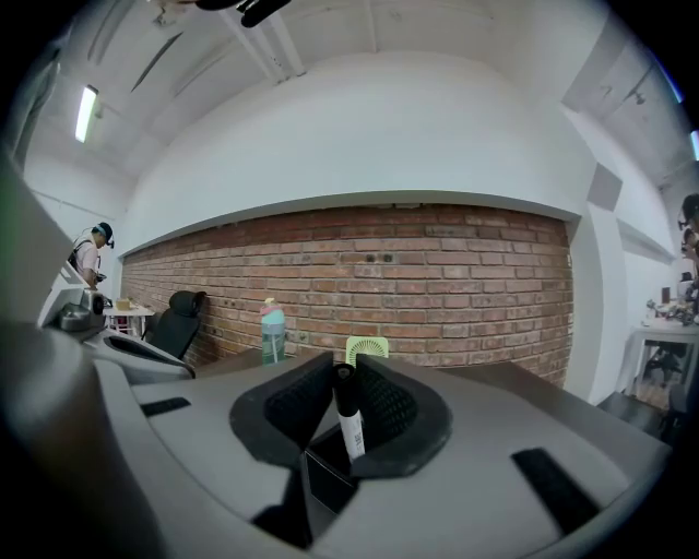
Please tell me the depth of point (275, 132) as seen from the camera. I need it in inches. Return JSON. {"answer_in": 28.5}
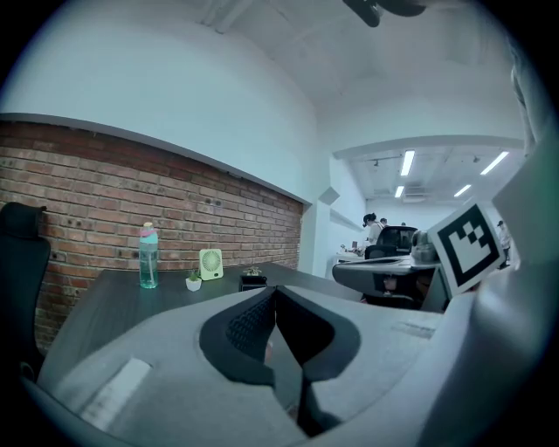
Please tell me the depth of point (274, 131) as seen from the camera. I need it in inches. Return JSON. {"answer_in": 41.5}
